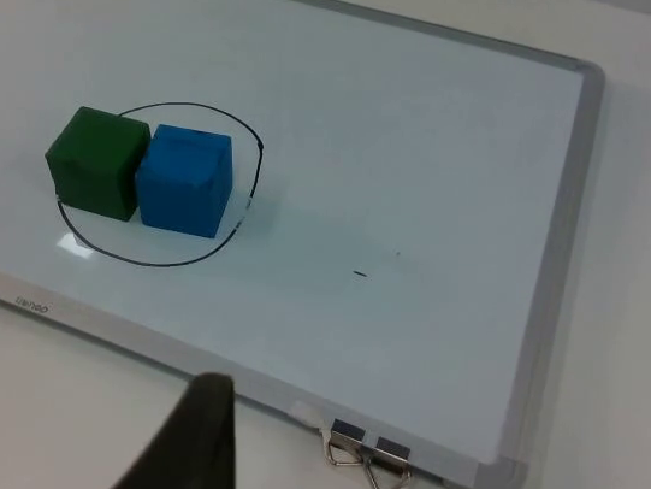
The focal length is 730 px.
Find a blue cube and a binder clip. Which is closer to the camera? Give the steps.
Blue cube: pixel (184, 178), depth ~ 45.4 cm
Binder clip: pixel (367, 455), depth ~ 39.9 cm
Compare the depths: 39.9 < 45.4
Answer: binder clip
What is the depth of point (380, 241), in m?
0.492
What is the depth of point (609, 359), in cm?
44.3
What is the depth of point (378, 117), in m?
0.572
